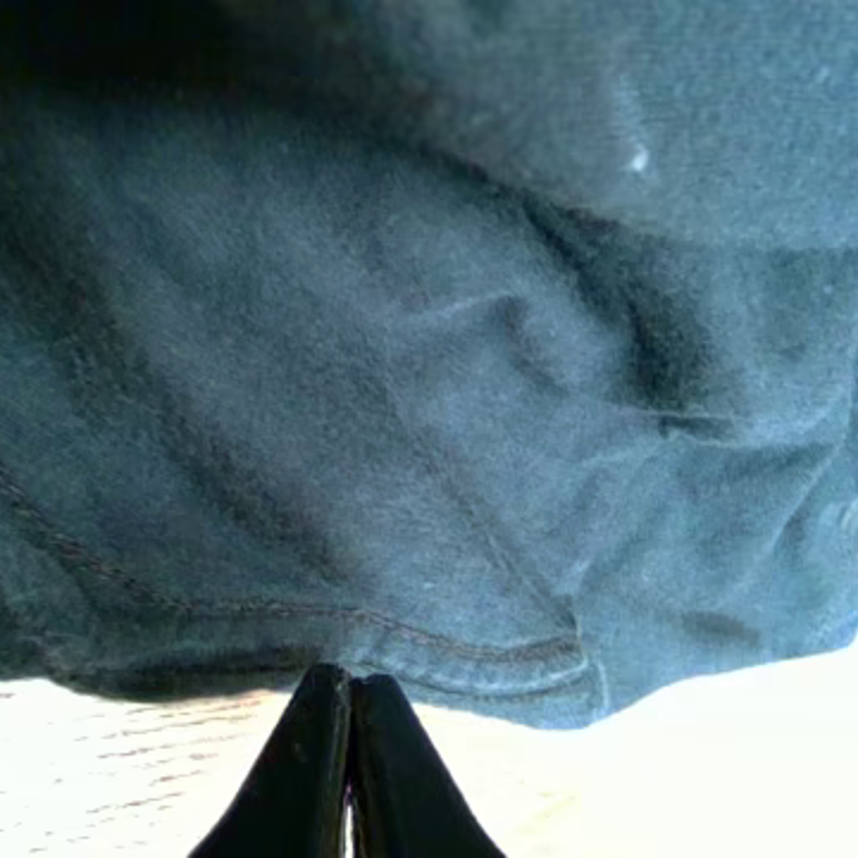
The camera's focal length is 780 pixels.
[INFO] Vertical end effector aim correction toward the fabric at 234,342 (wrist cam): Up
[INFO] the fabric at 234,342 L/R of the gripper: Left
